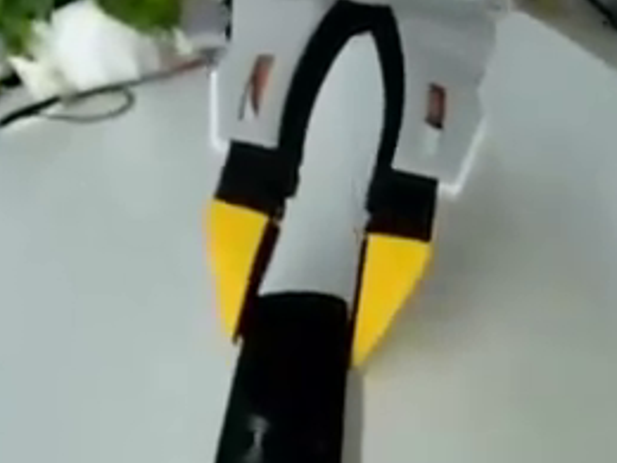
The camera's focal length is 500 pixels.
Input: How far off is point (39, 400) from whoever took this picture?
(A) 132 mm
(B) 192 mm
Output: B
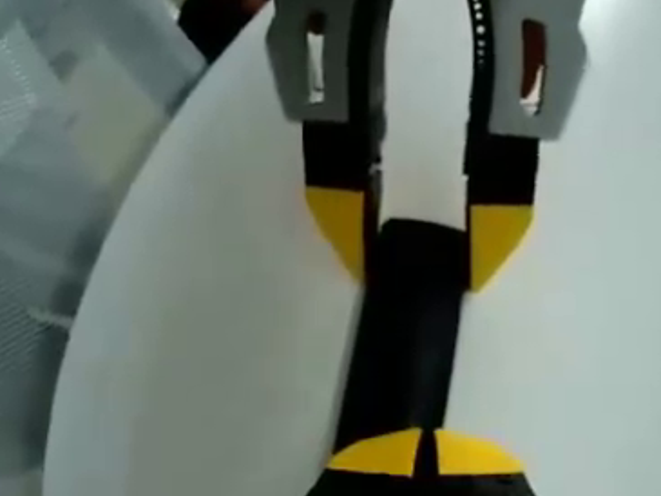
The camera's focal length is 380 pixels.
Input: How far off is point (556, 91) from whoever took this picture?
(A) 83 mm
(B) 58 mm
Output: A
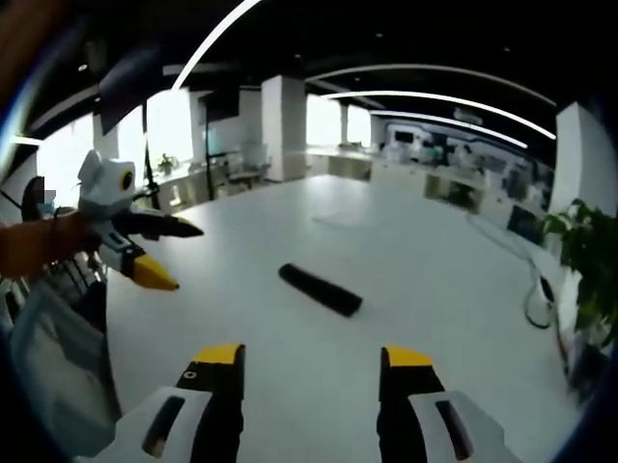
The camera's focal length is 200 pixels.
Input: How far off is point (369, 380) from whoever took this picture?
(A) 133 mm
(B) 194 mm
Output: B
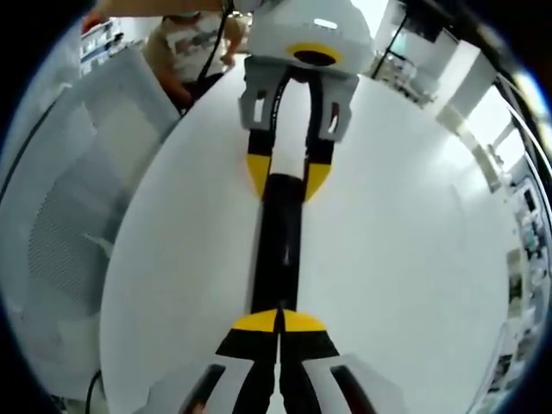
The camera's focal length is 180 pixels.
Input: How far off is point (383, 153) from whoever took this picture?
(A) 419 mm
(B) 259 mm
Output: B
